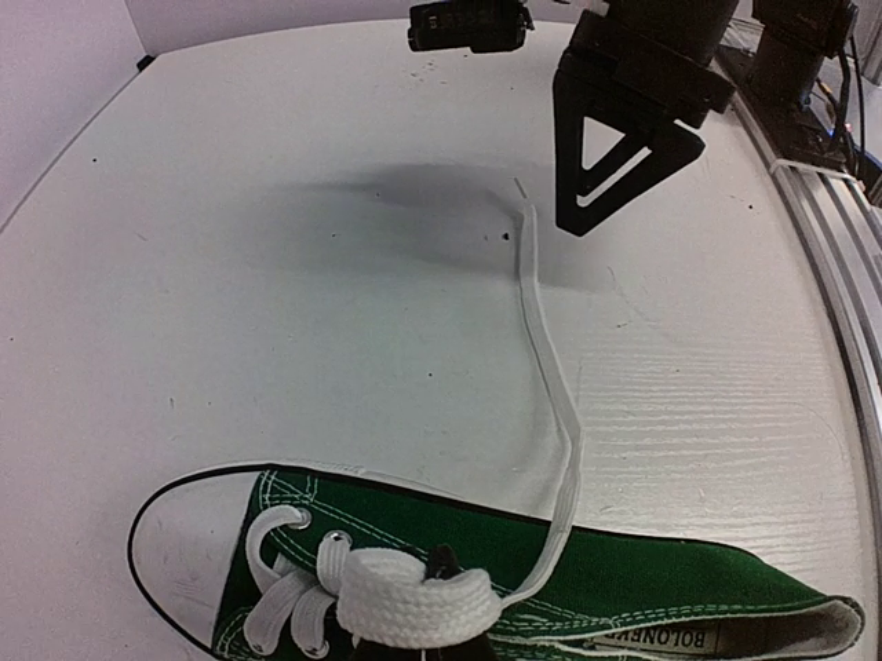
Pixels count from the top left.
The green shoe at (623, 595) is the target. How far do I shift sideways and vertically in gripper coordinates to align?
5.9 centimetres to the right / 3.9 centimetres down.
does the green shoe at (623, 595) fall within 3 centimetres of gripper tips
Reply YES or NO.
NO.
